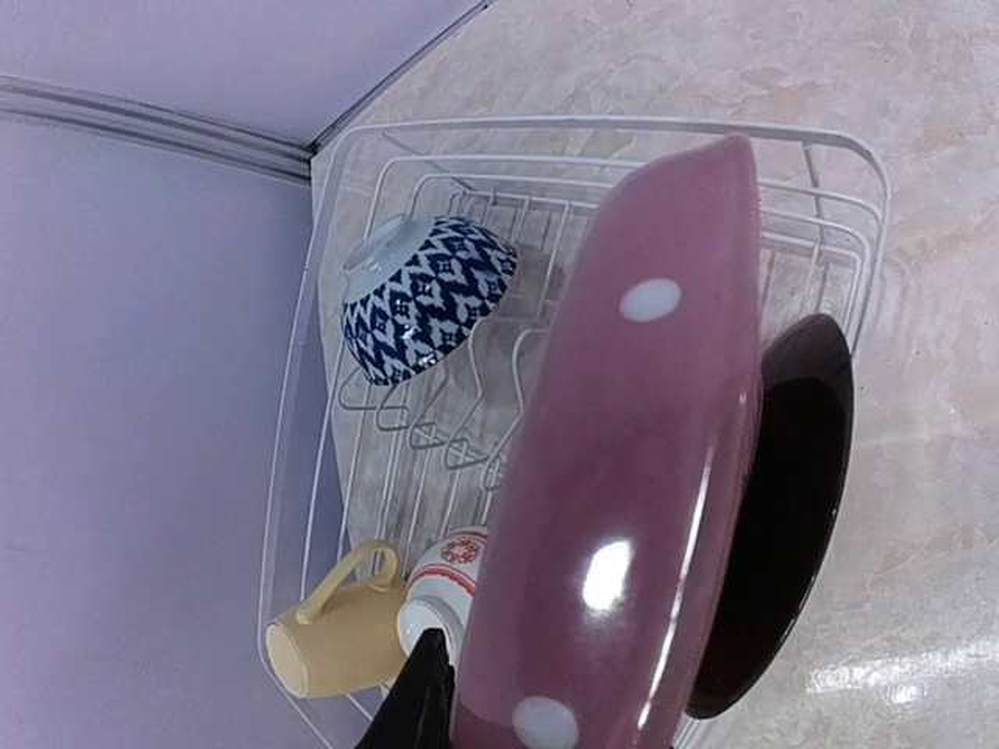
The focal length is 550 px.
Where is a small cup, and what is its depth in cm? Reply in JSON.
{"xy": [445, 573], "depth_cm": 31.1}
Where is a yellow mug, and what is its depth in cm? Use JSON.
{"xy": [334, 643], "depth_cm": 32.3}
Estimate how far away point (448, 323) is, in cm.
27.3
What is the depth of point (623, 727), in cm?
5.9
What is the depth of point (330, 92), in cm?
51.9
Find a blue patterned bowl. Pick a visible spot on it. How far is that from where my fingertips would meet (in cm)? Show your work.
Where the fingertips would meet: at (507, 649), depth ≈ 9.4 cm
Blue patterned bowl: at (428, 276), depth ≈ 27.2 cm
Ahead = object depth − fingertip depth = 27.2 − 9.4 = 17.8 cm
Right of the fingertips ≈ -3.8 cm
Down from the fingertips ≈ -10.0 cm
Total distance = √(ahead² + right² + down²) = √(17.8² + (-3.8)² + (-10.0)²) = 20.8 cm
